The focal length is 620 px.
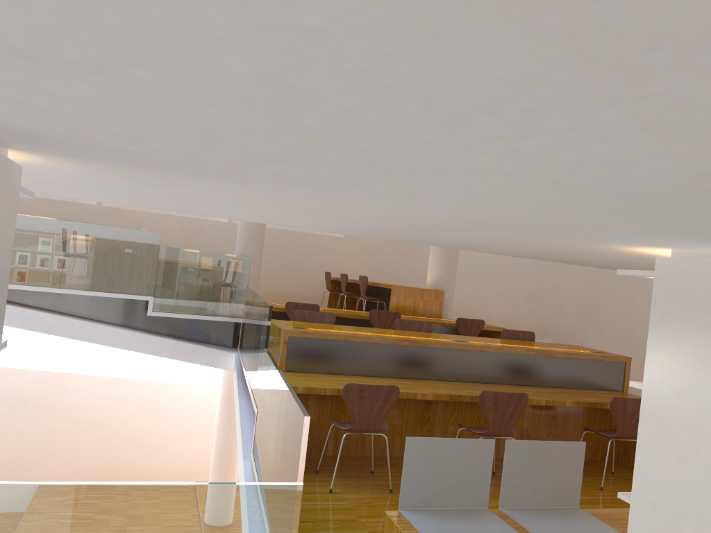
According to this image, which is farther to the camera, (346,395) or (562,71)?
(346,395)

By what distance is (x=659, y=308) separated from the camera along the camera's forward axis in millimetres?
1739

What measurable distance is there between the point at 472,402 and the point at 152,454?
7.68 meters

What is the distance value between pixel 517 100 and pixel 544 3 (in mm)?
196

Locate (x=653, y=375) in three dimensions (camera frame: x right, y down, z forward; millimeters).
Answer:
(840, 308, 1735)

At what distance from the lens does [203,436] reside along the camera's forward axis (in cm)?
1107

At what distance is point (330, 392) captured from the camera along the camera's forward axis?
4130mm

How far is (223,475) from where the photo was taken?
30.5ft

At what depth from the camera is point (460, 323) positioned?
7375 mm

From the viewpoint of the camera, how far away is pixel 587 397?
4953mm

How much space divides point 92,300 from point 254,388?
3217 mm

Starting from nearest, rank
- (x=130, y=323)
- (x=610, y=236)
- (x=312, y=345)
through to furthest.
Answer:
(x=610, y=236) < (x=312, y=345) < (x=130, y=323)

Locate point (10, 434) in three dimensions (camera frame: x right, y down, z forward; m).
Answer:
(-5.67, 2.76, 10.13)

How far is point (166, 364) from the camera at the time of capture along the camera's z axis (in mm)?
10967

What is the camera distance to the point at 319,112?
683 mm

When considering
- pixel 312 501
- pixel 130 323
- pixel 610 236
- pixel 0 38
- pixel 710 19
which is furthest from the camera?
pixel 130 323

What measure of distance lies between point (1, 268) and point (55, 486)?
1.40 meters

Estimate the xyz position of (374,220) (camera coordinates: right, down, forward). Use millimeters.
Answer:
(59, -142, 1900)

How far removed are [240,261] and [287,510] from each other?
5.27 meters

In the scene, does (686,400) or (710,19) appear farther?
(686,400)

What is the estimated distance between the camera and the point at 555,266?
9034 mm

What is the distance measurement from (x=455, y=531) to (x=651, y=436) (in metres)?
1.17

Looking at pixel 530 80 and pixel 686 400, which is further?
pixel 686 400
